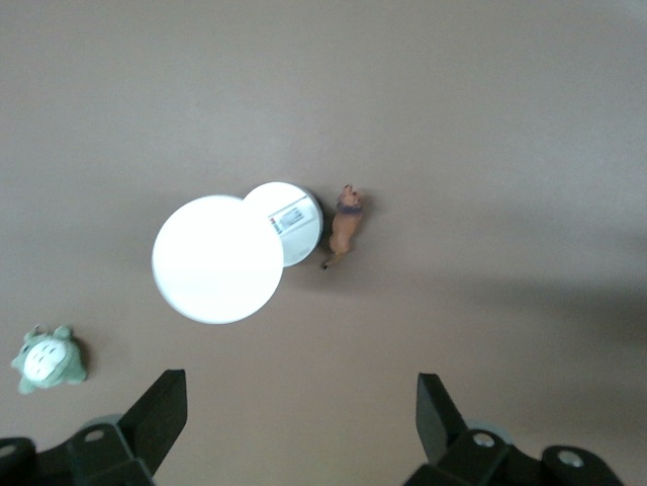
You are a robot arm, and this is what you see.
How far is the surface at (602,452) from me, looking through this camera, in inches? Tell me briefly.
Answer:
The surface at (602,452) sits 22.6 in from the camera.
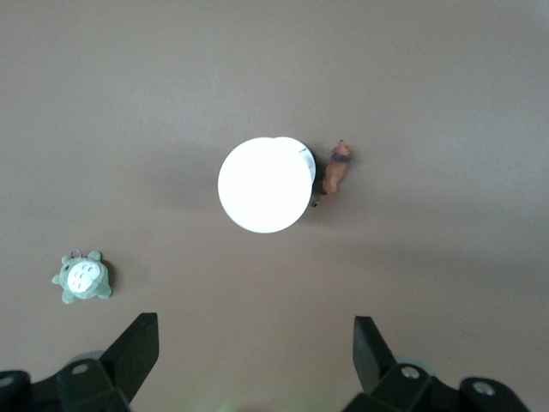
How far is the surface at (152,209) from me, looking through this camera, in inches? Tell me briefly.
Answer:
The surface at (152,209) sits 25.9 in from the camera.
